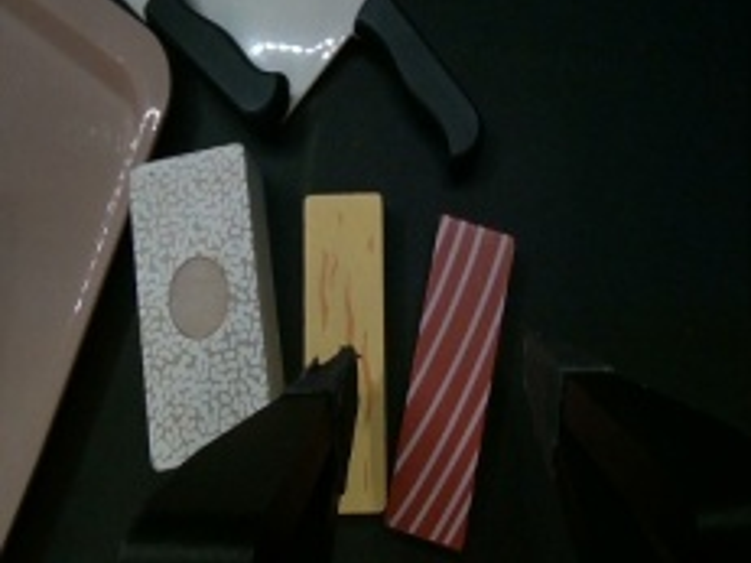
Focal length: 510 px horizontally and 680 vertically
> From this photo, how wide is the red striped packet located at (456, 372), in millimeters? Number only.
26
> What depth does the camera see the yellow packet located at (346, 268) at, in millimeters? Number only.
171
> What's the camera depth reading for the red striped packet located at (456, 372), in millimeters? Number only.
170
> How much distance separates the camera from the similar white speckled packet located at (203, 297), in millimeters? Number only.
164
